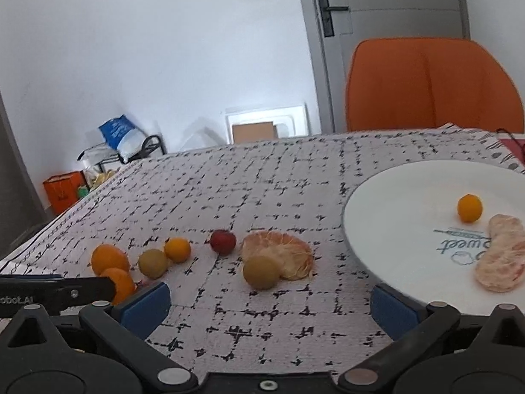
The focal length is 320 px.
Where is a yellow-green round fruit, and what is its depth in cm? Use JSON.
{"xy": [153, 262], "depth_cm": 27.2}
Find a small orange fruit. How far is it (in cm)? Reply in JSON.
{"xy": [469, 208], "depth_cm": 24.0}
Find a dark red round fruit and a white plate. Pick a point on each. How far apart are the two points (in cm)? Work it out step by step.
Dark red round fruit: pixel (222, 241), depth ≈ 28.4 cm
White plate: pixel (403, 226), depth ≈ 26.2 cm
Offset in the image plane ≈ 16.0 cm
Depth offset = 28.4 − 26.2 = 2.2 cm
Total distance = √(offset in the image plane² + depth offset²) = √(16.0² + 2.2²) = 16.2 cm
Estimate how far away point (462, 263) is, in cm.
21.2
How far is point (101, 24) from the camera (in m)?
1.645
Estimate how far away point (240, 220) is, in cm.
33.2
